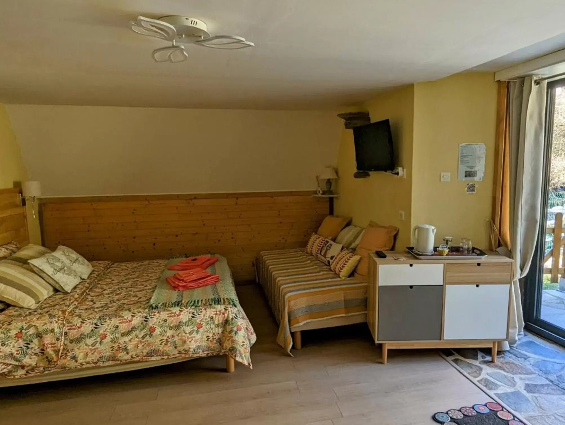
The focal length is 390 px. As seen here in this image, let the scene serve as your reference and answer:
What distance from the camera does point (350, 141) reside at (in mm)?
4903

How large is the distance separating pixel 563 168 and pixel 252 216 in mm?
3557

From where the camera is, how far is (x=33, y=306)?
3025 millimetres

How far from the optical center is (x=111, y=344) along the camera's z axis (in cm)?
280

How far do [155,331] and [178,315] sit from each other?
0.62ft

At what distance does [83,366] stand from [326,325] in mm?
1883

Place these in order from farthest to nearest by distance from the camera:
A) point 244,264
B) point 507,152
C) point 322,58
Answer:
1. point 244,264
2. point 507,152
3. point 322,58

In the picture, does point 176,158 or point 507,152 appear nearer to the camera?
point 507,152

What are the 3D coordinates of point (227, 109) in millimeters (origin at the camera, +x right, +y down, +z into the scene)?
(-630, -1213, 4660)

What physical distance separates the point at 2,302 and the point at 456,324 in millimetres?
3489

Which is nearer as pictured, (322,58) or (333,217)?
(322,58)

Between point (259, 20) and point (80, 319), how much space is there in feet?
7.68

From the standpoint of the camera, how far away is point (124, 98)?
3.98 metres

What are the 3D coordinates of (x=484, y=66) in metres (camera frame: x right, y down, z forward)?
(1.63, -1.18, 3.09)

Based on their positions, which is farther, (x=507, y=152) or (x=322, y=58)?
(x=507, y=152)

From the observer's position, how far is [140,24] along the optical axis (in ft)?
6.33

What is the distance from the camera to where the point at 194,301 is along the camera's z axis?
122 inches

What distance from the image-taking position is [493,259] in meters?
2.97

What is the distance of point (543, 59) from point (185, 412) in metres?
3.59

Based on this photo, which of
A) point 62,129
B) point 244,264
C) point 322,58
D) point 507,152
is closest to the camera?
point 322,58

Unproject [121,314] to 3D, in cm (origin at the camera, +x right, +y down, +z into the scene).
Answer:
(-118, 76, 290)

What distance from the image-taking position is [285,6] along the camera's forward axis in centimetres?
182

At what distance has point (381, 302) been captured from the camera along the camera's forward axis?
3.02 metres
